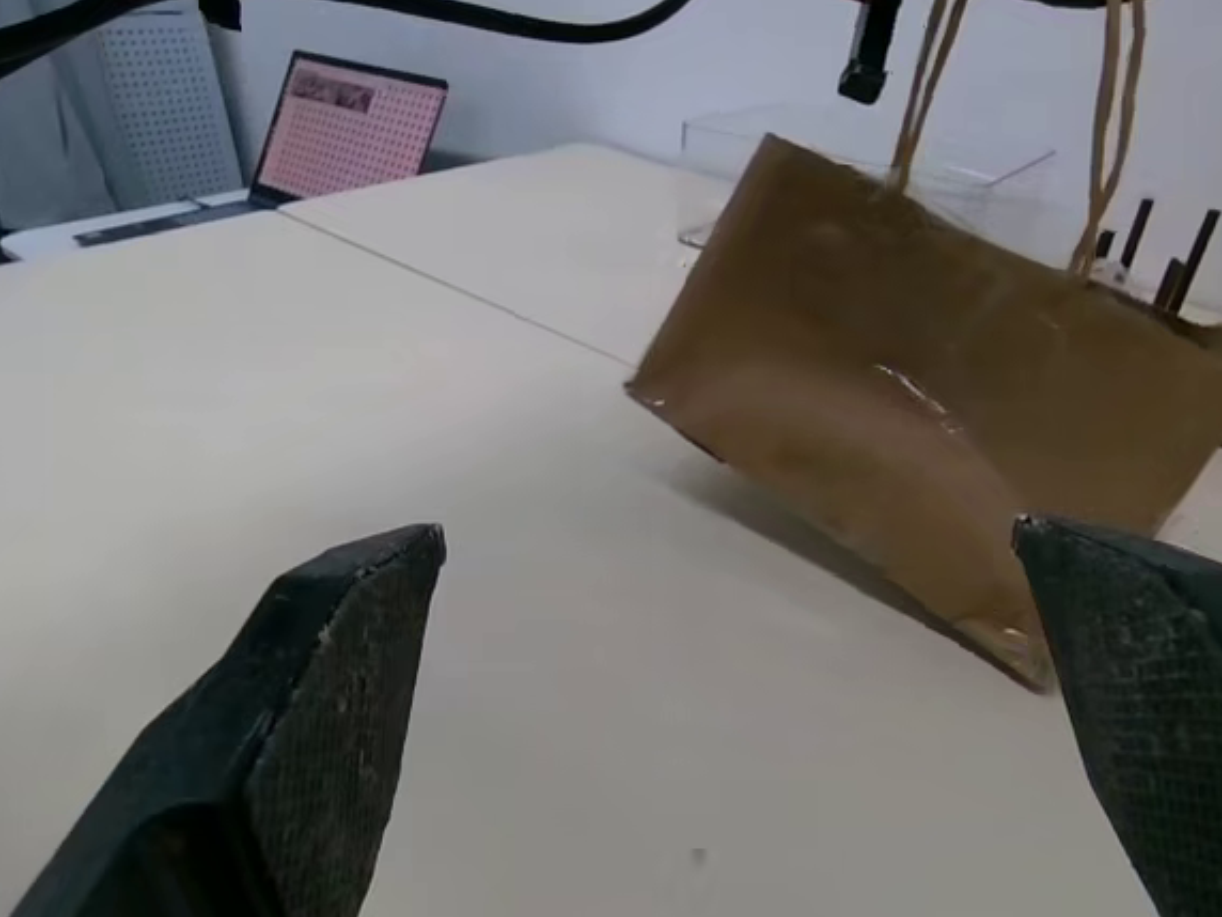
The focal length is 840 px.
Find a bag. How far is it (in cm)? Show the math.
Location: (928, 420)
Edges: (699, 257), (1167, 514)
Span in pixels = √((1167 - 699)² + (514 - 257)²) = 534 px
True span ≈ 18.6 cm
Depth = focal length × true span / span in pixels = 840 × 18.6 / 534 = 29.3 cm
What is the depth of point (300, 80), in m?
1.096
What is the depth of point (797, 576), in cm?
32.8
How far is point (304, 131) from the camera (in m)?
1.111
